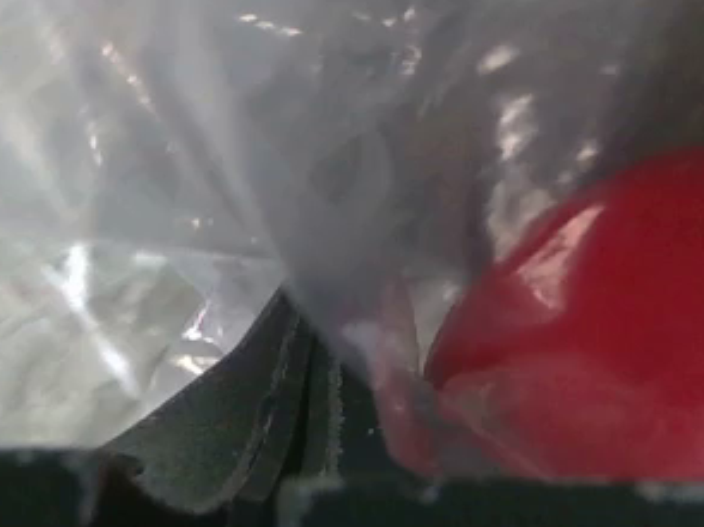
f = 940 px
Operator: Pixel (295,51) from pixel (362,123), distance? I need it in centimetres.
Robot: around 1.5 cm
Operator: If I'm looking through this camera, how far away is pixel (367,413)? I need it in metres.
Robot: around 0.092 m
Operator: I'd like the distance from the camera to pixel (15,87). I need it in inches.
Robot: around 5.0 in
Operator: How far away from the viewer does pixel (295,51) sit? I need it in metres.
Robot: around 0.123 m
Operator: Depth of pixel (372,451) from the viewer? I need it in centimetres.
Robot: around 8.3 cm
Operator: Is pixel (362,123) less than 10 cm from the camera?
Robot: no
